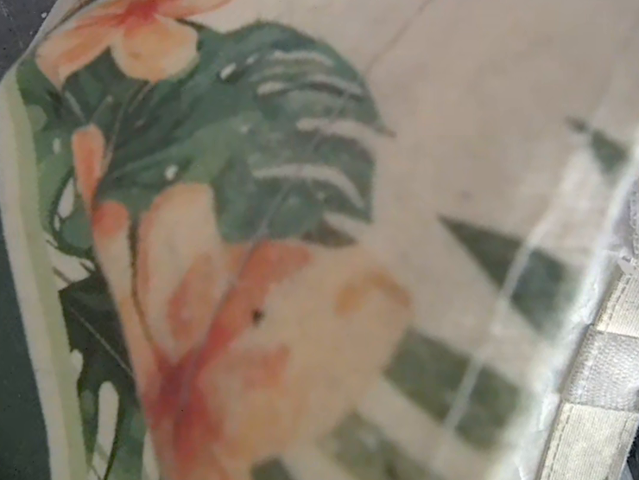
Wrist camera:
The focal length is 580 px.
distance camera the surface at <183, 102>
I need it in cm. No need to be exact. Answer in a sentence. The depth is 8 cm.
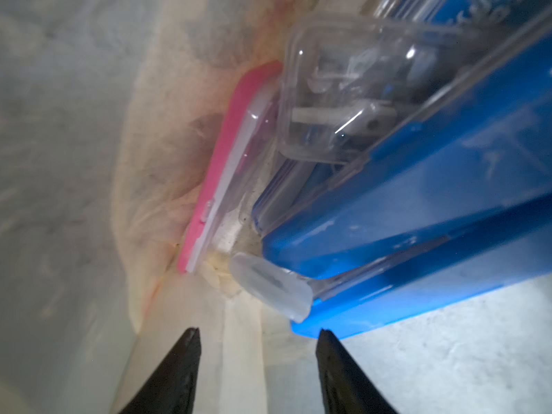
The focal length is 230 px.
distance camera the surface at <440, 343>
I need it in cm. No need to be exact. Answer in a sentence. The depth is 16 cm.
